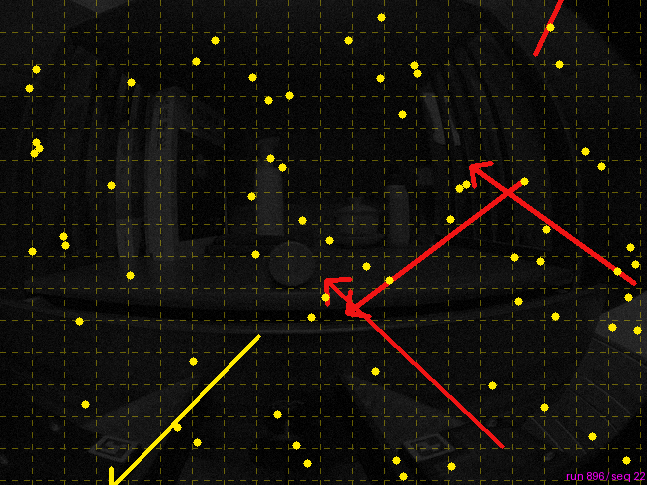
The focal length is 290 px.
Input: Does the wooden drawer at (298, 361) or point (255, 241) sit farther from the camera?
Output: point (255, 241)
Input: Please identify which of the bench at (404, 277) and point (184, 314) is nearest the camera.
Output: point (184, 314)
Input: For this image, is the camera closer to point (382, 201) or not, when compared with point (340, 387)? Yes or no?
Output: No
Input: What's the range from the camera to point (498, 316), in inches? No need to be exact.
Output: 6
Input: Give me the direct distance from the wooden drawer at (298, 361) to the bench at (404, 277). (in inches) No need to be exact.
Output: 5
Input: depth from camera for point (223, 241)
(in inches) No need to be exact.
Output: 15
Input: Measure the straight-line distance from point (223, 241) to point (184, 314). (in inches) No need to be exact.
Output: 8
